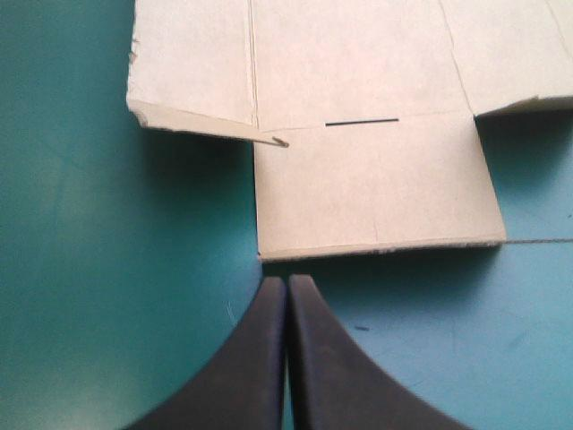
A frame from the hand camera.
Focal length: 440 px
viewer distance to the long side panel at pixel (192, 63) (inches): 14
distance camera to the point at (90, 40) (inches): 15
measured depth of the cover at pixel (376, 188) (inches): 13
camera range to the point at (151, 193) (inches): 13
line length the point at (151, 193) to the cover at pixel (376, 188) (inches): 7
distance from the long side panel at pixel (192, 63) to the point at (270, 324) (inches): 12
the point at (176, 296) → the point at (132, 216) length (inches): 3
